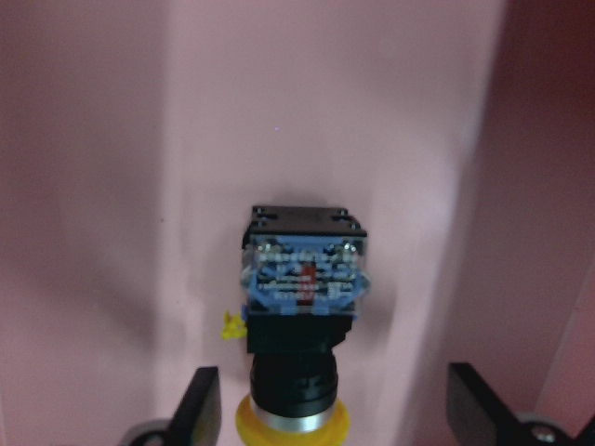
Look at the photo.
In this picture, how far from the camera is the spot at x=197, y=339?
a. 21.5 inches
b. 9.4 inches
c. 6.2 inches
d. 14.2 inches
c. 6.2 inches
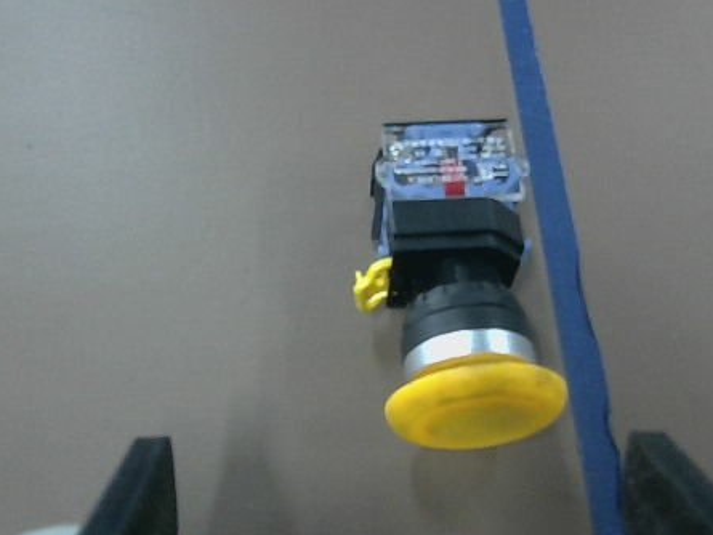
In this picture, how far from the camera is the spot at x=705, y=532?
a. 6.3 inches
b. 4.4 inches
b. 4.4 inches
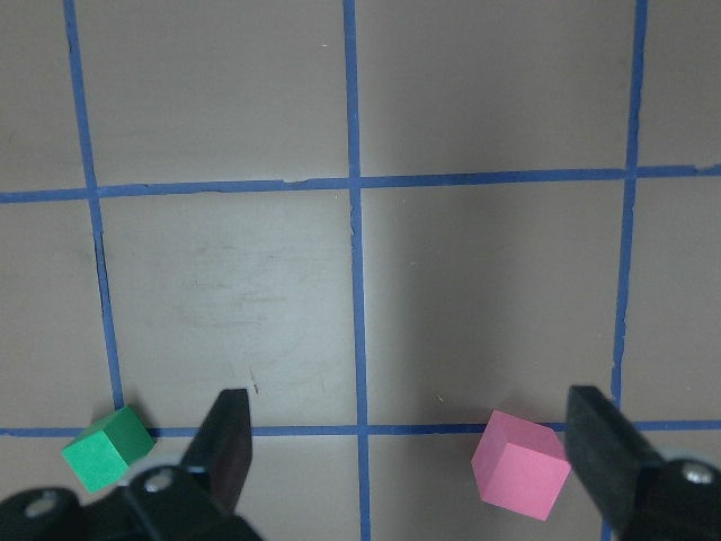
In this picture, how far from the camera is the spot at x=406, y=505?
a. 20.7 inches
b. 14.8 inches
a. 20.7 inches
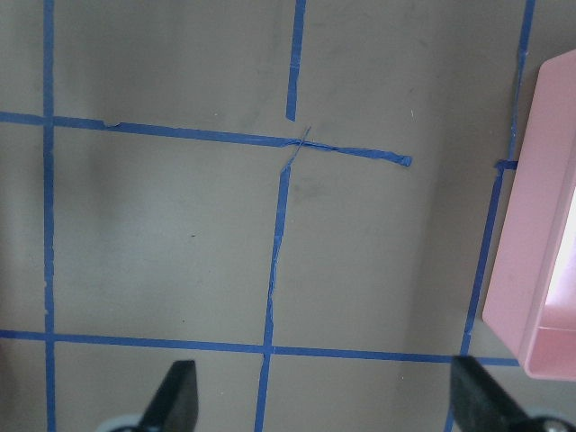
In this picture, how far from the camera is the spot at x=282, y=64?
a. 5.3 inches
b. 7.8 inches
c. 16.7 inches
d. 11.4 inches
c. 16.7 inches
